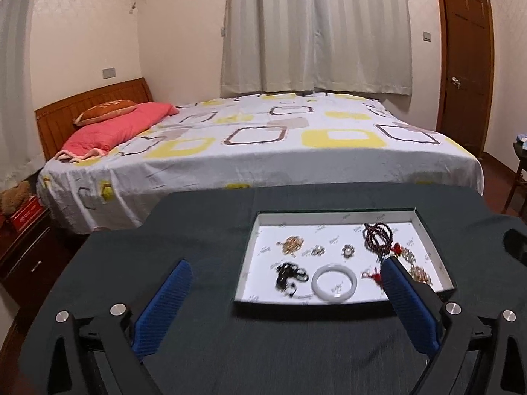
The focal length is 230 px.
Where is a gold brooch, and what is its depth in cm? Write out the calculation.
Position in the image: (292, 244)
Endpoints: (282, 251), (301, 237)
Apparent size = √((301 − 282)² + (251 − 237)²) = 24 px
Physical size ≈ 4.4 cm
Depth = focal length × physical size / apparent size = 230 × 4.4 / 24 = 42.2 cm
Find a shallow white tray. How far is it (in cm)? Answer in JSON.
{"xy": [249, 254], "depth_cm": 38.3}
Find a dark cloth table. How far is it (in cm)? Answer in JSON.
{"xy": [287, 366], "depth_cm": 22.5}
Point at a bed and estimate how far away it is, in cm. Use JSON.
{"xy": [249, 148], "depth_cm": 69.2}
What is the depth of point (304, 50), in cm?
159.6
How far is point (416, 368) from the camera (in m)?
0.195
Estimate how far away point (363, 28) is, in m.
1.466
